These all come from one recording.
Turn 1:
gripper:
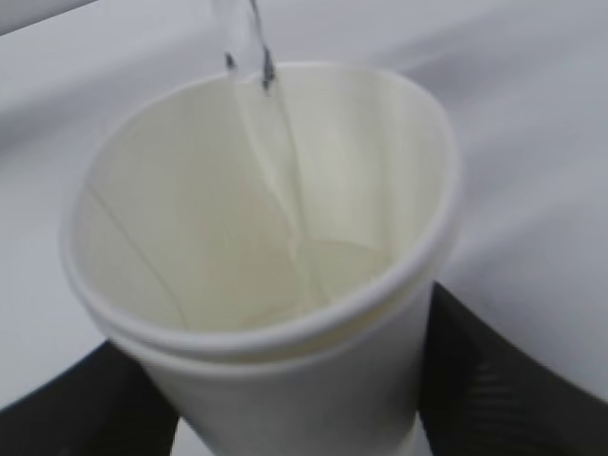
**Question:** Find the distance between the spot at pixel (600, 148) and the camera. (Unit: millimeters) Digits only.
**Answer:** 225

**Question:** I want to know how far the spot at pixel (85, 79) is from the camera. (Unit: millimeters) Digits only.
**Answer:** 380

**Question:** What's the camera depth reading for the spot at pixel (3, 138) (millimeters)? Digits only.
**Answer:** 347

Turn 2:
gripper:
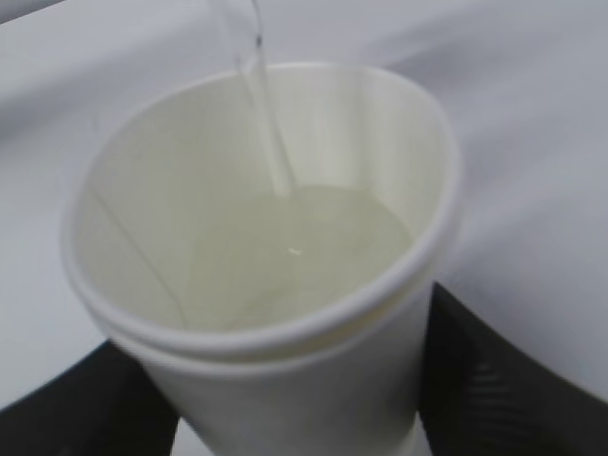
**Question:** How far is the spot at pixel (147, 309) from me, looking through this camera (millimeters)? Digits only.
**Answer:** 101

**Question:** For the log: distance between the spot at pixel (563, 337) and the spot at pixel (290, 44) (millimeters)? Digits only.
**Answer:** 279

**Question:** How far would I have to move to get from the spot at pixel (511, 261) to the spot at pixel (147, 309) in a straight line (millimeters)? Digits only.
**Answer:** 146

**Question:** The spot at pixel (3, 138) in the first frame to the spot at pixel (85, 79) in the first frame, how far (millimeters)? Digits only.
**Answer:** 74

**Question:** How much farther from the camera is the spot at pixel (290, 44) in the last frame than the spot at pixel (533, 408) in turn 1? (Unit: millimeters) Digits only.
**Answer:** 293

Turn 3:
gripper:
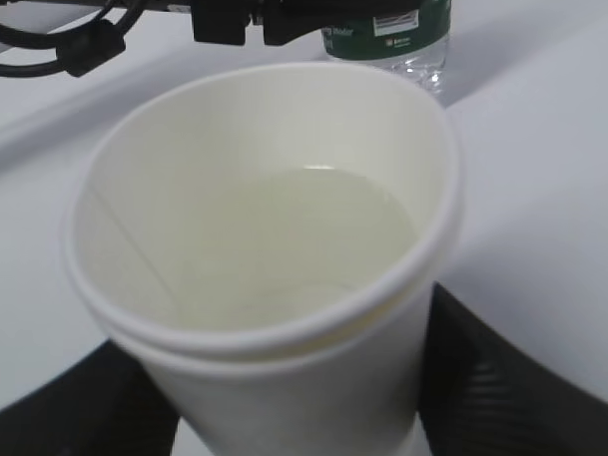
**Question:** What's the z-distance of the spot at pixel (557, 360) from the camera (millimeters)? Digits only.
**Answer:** 163

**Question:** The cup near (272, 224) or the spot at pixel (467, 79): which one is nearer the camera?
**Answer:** cup near (272, 224)

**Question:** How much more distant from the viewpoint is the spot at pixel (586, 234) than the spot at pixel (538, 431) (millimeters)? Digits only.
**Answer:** 129

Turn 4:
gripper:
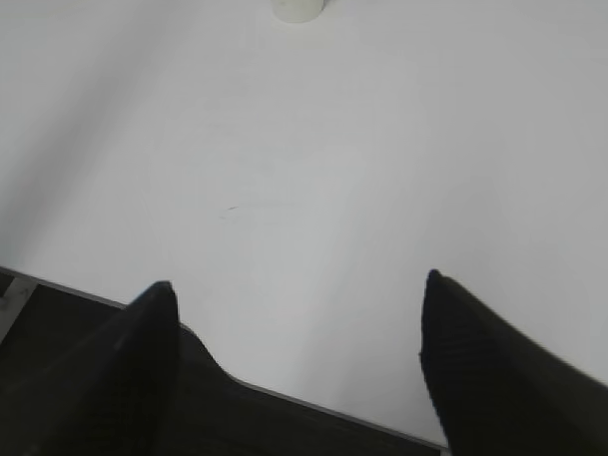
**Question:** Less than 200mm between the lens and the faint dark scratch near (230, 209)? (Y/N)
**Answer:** N.

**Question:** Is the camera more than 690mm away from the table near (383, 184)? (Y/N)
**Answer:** N.

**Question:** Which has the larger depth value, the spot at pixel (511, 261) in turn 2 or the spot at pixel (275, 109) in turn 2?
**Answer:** spot at pixel (511, 261) in turn 2

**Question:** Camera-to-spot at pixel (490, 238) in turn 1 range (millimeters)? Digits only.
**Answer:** 204

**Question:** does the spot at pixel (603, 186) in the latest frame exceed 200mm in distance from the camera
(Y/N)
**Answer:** Y.

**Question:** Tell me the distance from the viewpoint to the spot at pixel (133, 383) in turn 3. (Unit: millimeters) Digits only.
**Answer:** 81

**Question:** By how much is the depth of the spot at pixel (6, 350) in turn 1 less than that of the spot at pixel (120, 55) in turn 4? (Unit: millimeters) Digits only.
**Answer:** 257

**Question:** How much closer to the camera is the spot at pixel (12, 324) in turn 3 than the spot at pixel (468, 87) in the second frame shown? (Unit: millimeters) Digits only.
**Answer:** 40

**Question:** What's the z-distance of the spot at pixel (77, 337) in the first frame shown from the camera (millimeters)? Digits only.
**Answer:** 214

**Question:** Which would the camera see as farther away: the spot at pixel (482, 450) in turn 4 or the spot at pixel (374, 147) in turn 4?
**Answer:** spot at pixel (374, 147) in turn 4

